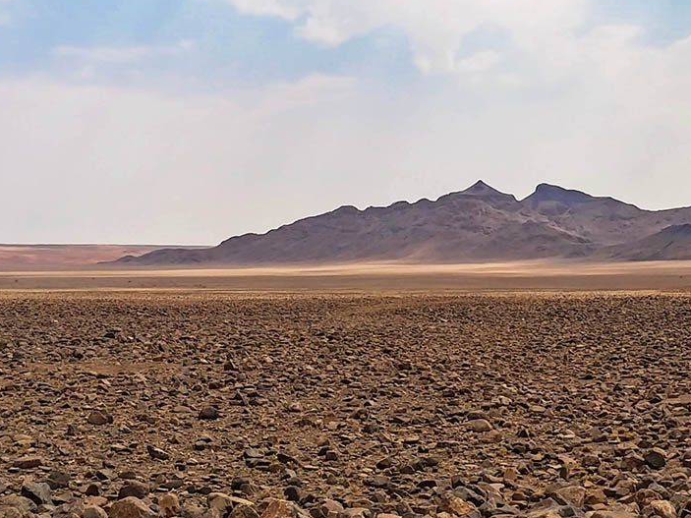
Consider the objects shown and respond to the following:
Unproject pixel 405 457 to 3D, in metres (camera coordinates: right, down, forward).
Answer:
(0.46, 1.53, 7.47)

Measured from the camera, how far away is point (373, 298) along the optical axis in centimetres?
2919

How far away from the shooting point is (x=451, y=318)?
20.1 metres

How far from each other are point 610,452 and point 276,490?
2833 millimetres

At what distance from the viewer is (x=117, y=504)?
5574mm

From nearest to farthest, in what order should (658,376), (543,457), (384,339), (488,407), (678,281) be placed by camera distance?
(543,457)
(488,407)
(658,376)
(384,339)
(678,281)

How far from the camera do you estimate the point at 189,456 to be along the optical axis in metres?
7.60

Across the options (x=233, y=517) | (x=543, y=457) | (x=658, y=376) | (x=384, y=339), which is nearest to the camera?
(x=233, y=517)

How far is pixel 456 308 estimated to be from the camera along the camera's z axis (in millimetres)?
23178

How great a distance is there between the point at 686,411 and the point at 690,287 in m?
34.6

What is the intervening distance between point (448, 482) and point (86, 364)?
7.20 meters

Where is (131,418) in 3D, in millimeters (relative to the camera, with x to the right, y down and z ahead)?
(-1997, 1484, 8995)

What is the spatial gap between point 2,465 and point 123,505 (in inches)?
78.4

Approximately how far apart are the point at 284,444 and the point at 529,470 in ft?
6.85

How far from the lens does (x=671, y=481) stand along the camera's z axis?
21.7ft

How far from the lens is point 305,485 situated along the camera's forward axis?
22.0 ft

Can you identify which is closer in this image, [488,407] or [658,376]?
[488,407]

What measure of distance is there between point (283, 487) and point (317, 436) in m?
1.73

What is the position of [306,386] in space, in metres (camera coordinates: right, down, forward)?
(-0.45, 1.46, 11.02)

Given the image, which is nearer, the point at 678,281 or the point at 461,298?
the point at 461,298

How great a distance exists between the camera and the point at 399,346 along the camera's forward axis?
1506 cm

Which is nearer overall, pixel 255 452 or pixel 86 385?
pixel 255 452

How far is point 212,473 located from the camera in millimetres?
7061
